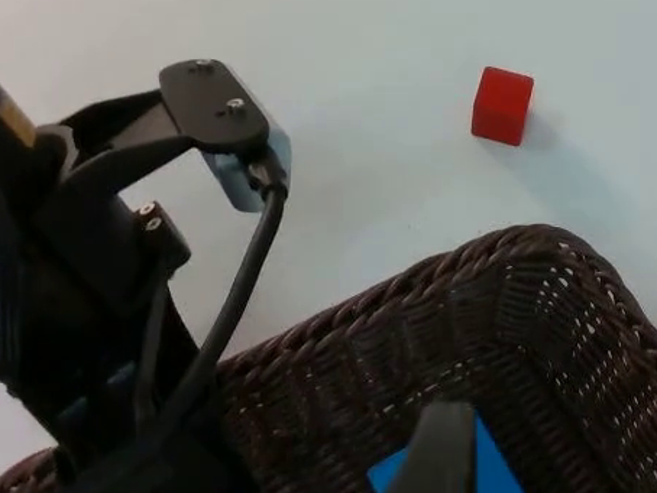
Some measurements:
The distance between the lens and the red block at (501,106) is 47.1 cm.
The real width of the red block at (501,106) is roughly 2.9 cm.
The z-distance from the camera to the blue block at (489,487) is 34.2 cm.
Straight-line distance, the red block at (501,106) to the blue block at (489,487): 21.0 cm.
